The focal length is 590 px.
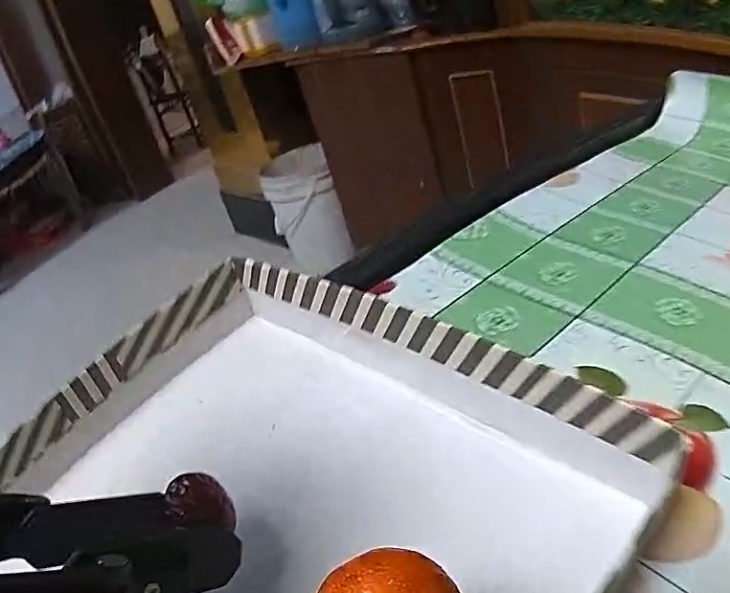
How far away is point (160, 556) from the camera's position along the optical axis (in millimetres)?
136

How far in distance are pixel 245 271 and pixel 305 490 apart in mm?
123

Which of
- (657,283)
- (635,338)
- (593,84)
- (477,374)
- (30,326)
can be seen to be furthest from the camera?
(30,326)

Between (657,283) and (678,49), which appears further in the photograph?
(678,49)

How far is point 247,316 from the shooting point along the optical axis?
31.0 centimetres

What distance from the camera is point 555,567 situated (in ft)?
0.530

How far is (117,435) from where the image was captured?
0.261 meters

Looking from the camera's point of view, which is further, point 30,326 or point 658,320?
point 30,326

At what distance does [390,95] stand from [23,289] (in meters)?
2.584

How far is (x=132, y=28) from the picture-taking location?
3870 mm

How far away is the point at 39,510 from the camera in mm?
145

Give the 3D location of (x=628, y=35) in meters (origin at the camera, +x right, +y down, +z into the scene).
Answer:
(0.514, -0.575, 1.053)

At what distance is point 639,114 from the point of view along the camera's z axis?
0.491 meters

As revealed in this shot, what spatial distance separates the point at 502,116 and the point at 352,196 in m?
0.551

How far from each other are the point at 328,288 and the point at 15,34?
501.2 centimetres

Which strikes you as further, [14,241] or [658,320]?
[14,241]

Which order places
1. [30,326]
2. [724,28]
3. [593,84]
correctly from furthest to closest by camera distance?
1. [30,326]
2. [593,84]
3. [724,28]

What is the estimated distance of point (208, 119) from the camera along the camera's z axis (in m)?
2.226

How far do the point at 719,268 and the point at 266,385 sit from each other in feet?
0.804

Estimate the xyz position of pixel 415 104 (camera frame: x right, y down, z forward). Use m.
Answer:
(0.116, -0.475, 1.388)

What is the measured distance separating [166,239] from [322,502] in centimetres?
280.5

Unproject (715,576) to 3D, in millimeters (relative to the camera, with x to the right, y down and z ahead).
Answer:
(112, 80, 147)

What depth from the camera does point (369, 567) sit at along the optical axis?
11.2 cm
